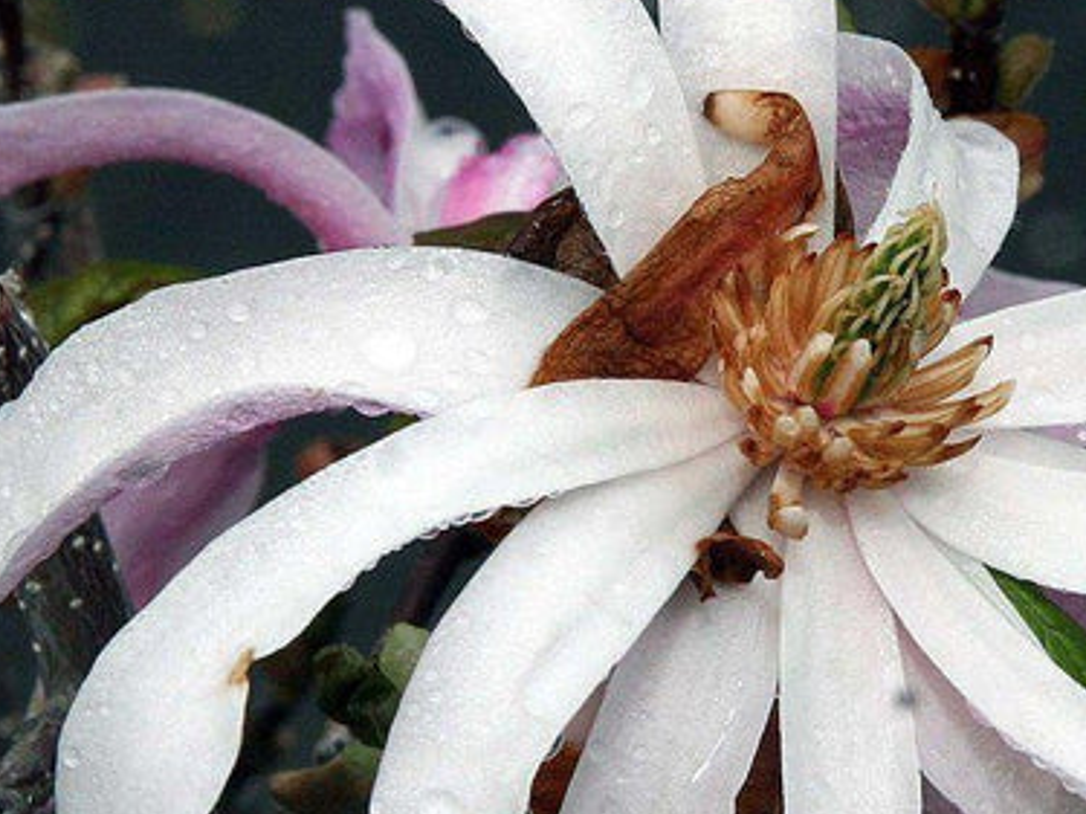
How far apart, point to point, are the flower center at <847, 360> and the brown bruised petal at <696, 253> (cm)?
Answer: 1 cm
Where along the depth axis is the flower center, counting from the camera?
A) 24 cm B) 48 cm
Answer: A)
